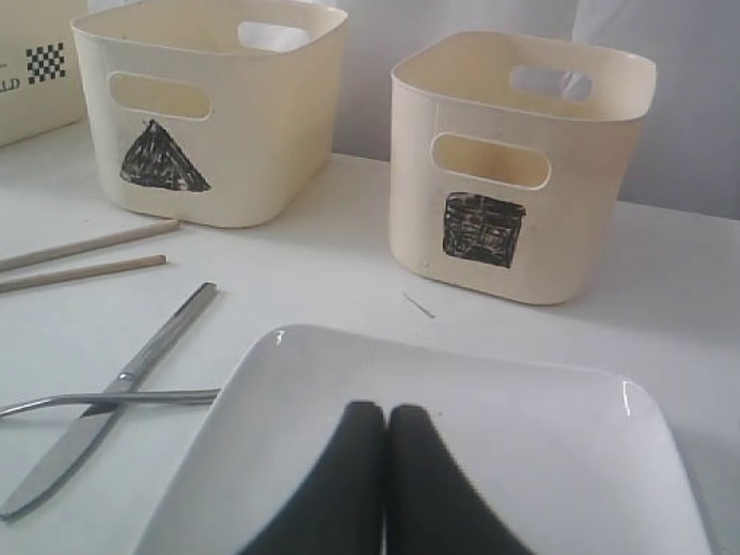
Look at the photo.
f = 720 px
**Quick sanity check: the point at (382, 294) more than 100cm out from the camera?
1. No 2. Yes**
1.

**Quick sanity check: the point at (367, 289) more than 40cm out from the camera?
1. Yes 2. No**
1.

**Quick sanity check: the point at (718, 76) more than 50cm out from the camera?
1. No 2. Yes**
2.

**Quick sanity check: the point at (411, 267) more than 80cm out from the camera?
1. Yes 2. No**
2.

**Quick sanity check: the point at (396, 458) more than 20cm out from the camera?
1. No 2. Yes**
1.

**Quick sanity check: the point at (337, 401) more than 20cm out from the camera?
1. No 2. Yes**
2.

